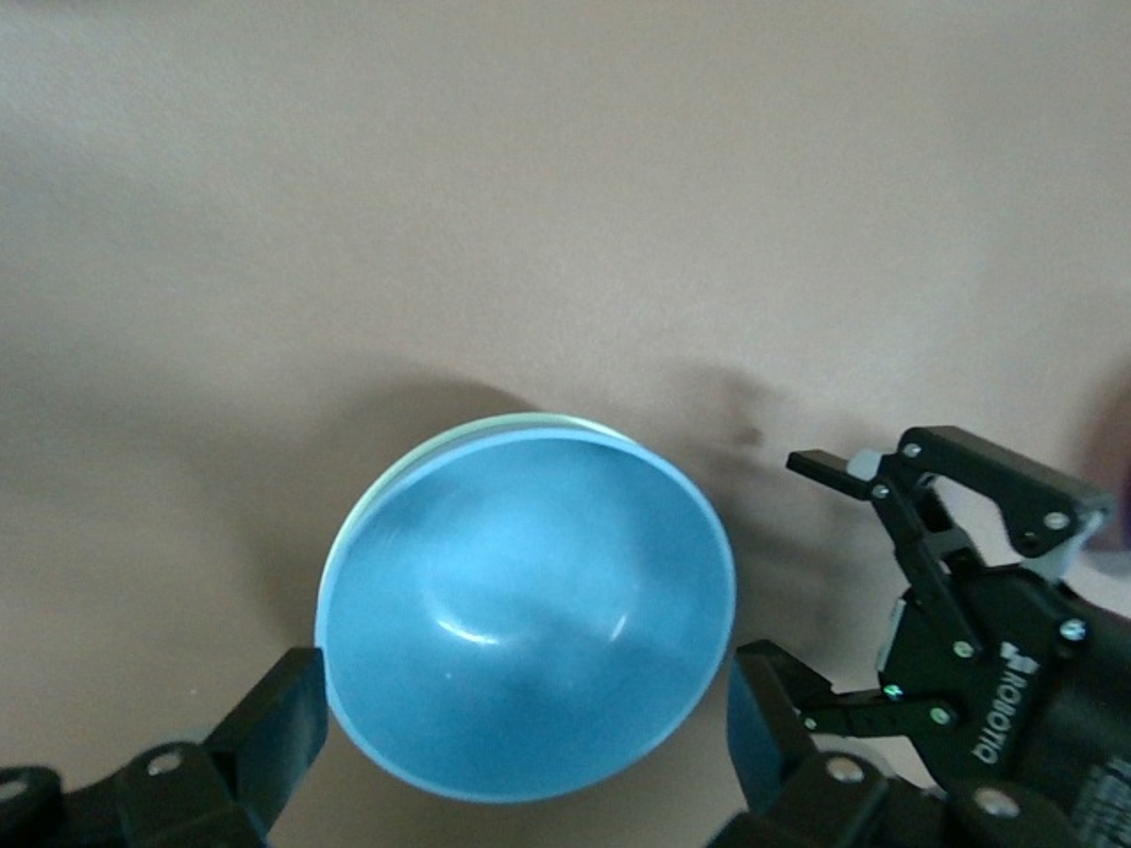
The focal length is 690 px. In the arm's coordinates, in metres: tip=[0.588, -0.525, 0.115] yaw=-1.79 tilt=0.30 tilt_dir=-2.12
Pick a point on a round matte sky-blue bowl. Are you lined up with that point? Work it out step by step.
Round matte sky-blue bowl: pixel (531, 617)
Spot straight below the gripper: (470, 552)
Error right in the picture ≈ 0.022 m
Error up in the picture ≈ -0.029 m
Picture right, in the arm's axes = (cos(yaw), sin(yaw)) = (cos(-1.79), sin(-1.79)) = (-0.217, -0.976)
Picture up, in the arm's axes = (-sin(yaw), cos(yaw)) = (0.976, -0.217)
Move = error right · picture right + error up · picture up = 0.022 · (-0.217, -0.976) + (-0.029) · (0.976, -0.217) = (-0.033, -0.015) m
New position = tip + move = (0.588, -0.525) + (-0.033, -0.015) = (0.555, -0.540) m
Distance to move = √((-0.033)² + (-0.015)²) = 0.036 m
Lined up (within 0.02 m)? 0.036 ≥ 0.02, so no
